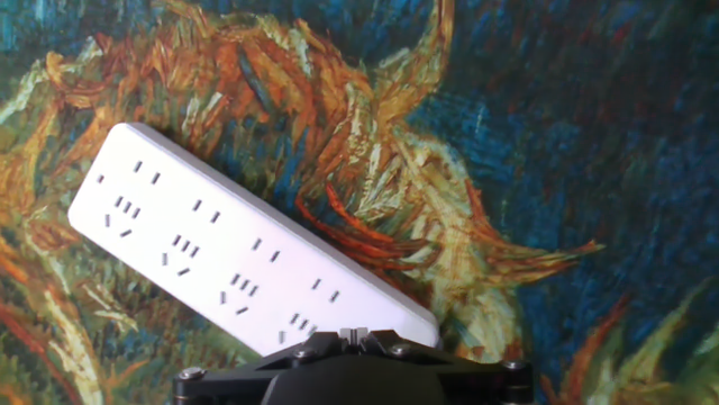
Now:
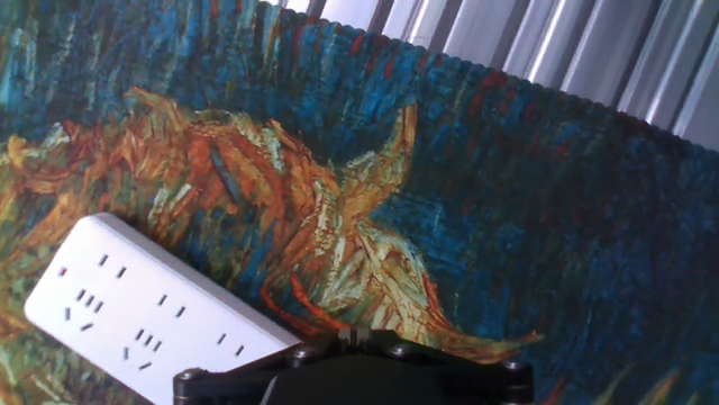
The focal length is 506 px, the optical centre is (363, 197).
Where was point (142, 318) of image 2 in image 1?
[178, 224]
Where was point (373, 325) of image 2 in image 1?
[413, 235]
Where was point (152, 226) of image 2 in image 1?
[186, 137]
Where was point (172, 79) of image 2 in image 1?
out of view
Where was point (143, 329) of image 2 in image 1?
[180, 235]
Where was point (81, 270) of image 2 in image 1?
[117, 177]
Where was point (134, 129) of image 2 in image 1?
[163, 39]
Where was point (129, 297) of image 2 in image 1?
[164, 204]
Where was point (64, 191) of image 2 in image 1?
[101, 105]
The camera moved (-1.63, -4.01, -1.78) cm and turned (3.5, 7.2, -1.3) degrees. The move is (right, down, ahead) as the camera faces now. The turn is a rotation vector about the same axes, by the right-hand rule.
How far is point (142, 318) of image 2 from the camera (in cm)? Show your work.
Same point in image 1: (178, 224)
Lens distortion: small
With the camera's turn undone = (178, 224) rotated by (-3.5, -7.2, 1.3) degrees = (100, 252)
Parallax in y = 252 - 318 = -66 px
Pixels from centre = 252 - 197 = 55 px
Depth = (focal length * move down - pixels from centre * move ahead) / parallax = (506 * (-4.01) - 55 * (-1.78)) / (-66) = (-2029.06 - (-97.9)) / (-66) = -1931.16 / (-66) = 29.3 cm
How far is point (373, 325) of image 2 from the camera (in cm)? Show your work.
Same point in image 1: (413, 235)
Lens distortion: small
With the camera's turn undone = (413, 235) rotated by (-3.5, -7.2, 1.3) degrees = (348, 266)
Parallax in y = 266 - 325 = -59 px
Pixels from centre = 266 - 197 = 69 px
Depth = (focal length * move down - pixels from centre * move ahead) / parallax = (506 * (-4.01) - 69 * (-1.78)) / (-59) = (-2029.06 - (-122.82)) / (-59) = -1906.24 / (-59) = 32.3 cm
